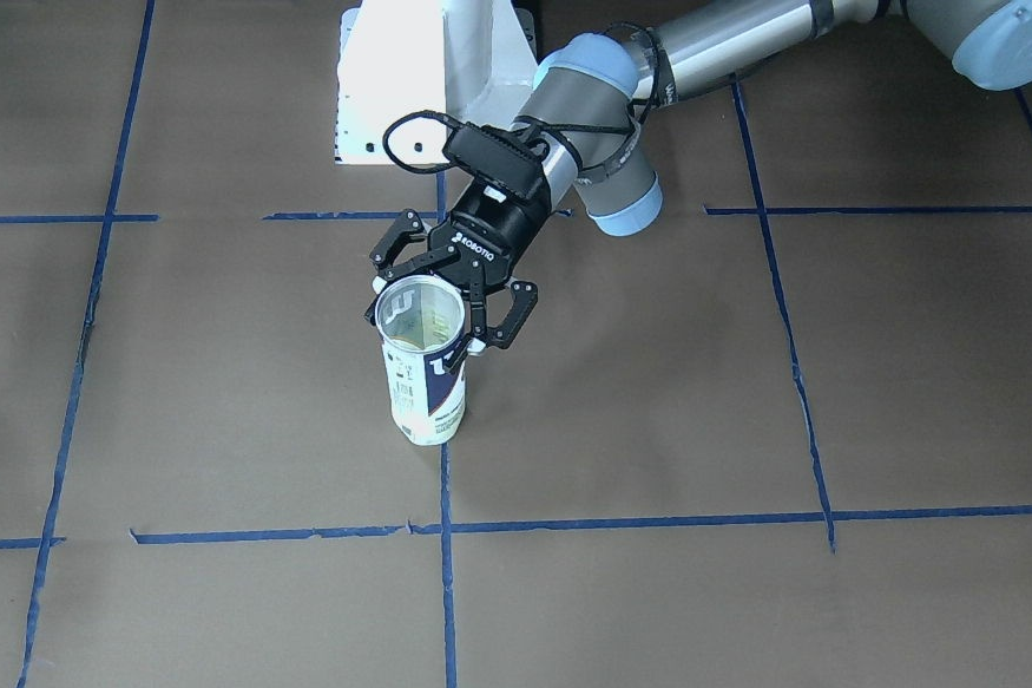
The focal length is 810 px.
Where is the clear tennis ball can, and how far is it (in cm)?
(420, 318), 76.0 cm
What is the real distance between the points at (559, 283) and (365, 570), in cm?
40.3
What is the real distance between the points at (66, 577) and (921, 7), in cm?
100.4
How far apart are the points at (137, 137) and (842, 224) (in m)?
0.891
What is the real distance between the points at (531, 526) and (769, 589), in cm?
24.8
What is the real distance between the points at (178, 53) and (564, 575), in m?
0.851
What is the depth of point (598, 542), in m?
0.839
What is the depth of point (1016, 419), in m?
0.920
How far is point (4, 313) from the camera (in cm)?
91.4
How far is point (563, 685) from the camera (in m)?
0.777
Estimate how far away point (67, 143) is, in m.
1.016
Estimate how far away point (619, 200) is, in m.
0.799
